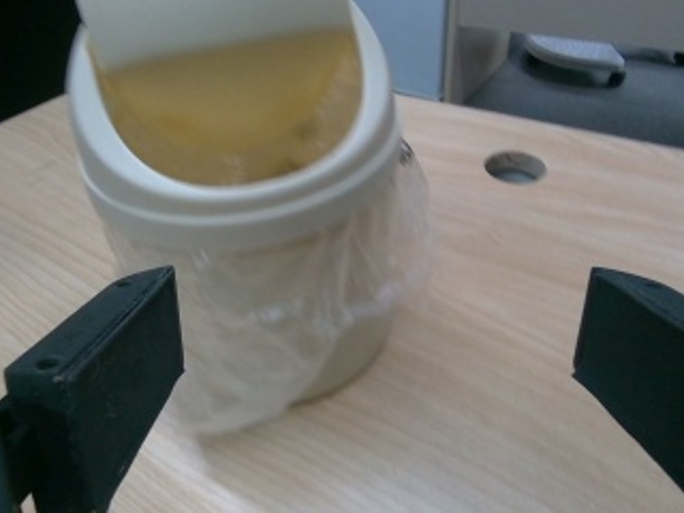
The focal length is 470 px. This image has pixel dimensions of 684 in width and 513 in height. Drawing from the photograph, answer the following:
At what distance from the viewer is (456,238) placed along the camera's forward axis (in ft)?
1.09

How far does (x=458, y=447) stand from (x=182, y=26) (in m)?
0.21

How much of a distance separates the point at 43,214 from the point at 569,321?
1.363ft

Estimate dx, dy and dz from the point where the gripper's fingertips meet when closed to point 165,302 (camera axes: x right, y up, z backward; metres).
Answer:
(-0.041, -0.002, 0.025)

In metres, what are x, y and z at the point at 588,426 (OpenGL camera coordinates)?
(0.121, -0.083, -0.227)

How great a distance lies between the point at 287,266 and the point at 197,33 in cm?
8.4

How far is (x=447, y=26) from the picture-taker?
1452mm

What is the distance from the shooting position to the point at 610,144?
0.40 metres

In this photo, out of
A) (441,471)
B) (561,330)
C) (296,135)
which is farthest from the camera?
(561,330)

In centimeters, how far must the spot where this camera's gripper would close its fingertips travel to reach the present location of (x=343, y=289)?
7.3

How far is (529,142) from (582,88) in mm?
1565

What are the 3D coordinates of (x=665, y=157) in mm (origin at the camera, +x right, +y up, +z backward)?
(267, 82, -383)

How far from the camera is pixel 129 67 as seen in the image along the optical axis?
0.16 meters

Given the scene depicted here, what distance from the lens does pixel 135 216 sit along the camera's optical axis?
0.16 meters

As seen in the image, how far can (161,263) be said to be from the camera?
17.2 cm

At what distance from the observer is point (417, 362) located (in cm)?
26.1

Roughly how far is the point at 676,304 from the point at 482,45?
183.2 centimetres

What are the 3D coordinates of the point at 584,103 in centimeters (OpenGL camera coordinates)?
(85.3, 53.8, -163.4)

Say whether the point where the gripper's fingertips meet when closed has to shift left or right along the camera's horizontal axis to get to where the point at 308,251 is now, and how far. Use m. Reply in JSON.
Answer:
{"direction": "left", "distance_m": 0.020}

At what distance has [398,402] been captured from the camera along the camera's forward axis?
0.24 meters

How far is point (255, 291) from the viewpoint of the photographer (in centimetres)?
17.6

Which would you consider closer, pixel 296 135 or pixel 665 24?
pixel 296 135

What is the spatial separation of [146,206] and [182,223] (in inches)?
0.56

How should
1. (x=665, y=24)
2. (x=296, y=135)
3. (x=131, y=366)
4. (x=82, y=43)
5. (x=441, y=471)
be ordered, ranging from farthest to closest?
(x=665, y=24)
(x=296, y=135)
(x=441, y=471)
(x=82, y=43)
(x=131, y=366)

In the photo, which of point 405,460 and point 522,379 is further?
point 522,379

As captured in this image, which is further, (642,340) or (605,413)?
(605,413)

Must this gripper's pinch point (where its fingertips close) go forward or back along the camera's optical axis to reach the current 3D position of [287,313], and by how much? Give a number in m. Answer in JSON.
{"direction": "forward", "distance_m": 0.070}
